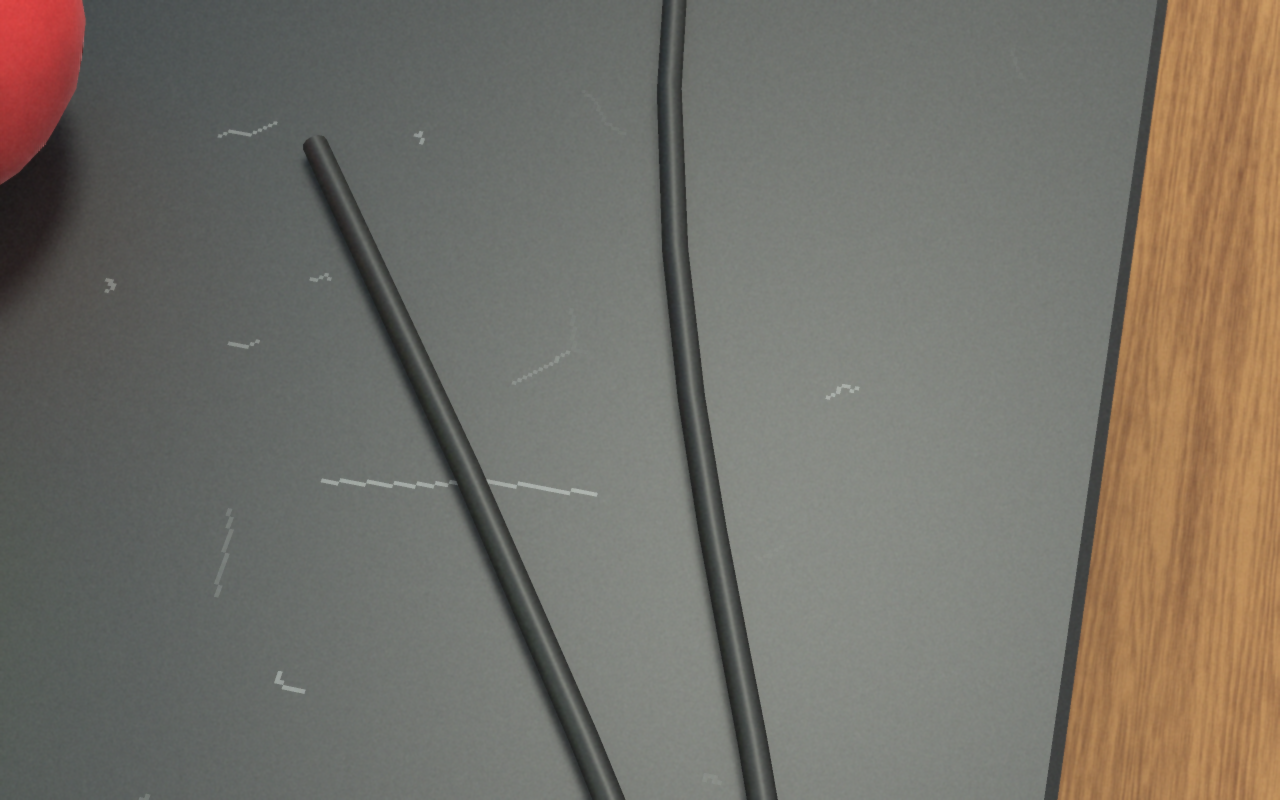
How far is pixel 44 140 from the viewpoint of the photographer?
1.196 feet

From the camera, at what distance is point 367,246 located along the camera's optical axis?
367 millimetres

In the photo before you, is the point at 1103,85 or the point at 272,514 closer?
the point at 272,514

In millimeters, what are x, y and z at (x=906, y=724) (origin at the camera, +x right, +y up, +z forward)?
(37, -45, 326)

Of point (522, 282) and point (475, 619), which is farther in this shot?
point (522, 282)

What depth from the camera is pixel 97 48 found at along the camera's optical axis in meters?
0.394

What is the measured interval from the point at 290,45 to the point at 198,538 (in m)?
0.095

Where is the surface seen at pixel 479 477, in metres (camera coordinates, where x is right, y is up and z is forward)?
(-0.023, -0.011, 0.344)

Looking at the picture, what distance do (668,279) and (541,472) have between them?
3.8 cm

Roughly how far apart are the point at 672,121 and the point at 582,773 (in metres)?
0.114

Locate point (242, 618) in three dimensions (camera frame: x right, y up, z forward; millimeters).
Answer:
(-56, -31, 335)

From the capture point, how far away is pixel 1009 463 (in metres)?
0.350

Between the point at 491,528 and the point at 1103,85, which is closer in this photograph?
the point at 491,528

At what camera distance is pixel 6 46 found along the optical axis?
1.124 feet

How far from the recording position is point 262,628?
1.097ft

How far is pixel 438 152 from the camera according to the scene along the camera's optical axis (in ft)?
1.254

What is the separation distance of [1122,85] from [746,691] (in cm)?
13.1

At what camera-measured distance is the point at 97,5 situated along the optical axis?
0.400 meters

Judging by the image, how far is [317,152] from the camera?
1.237 feet

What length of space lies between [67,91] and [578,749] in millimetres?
130

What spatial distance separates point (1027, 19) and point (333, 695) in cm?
16.6
